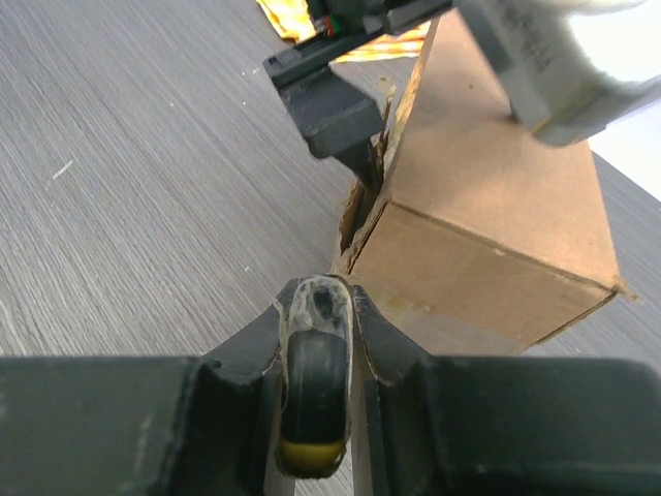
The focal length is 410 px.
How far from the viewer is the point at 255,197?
35.6 centimetres

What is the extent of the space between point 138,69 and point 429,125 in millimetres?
354

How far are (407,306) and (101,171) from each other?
275mm

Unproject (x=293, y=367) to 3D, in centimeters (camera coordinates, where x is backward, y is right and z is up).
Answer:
(-8.7, -0.8, -2.6)

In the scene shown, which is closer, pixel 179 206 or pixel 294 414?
pixel 294 414

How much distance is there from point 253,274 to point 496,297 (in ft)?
0.605

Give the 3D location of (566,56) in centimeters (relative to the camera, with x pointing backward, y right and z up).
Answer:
(-6.3, 3.7, 3.0)

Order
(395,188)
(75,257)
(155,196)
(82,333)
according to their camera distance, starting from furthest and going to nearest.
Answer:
1. (155,196)
2. (75,257)
3. (82,333)
4. (395,188)

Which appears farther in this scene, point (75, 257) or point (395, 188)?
point (75, 257)

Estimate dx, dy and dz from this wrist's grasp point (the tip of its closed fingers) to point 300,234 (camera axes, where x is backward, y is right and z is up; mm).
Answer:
(-195, -24, 29)

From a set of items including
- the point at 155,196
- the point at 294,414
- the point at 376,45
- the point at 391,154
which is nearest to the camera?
the point at 294,414

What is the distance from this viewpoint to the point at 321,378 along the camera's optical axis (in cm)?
8.5

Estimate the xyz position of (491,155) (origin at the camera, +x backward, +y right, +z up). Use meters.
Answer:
(-0.198, 0.078, 0.045)

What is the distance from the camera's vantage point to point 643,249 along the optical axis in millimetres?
462

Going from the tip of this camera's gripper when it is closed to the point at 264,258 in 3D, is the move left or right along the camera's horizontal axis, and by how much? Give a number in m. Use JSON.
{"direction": "left", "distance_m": 0.050}

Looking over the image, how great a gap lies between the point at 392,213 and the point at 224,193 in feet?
0.725

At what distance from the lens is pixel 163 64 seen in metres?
0.435

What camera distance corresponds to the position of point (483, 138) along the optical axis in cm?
20.5

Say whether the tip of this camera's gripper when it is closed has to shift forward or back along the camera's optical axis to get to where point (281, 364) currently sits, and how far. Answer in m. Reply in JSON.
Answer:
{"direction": "back", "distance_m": 0.072}

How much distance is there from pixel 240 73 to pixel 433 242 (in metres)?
0.380

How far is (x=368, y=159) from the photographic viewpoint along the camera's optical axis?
0.176m

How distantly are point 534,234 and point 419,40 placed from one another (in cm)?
52.2

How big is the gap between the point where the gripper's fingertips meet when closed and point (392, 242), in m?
0.044

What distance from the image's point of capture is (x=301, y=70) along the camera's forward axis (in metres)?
0.149

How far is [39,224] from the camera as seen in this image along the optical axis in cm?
28.8

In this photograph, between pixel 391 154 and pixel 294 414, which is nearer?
pixel 294 414

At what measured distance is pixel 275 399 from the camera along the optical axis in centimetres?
6.4
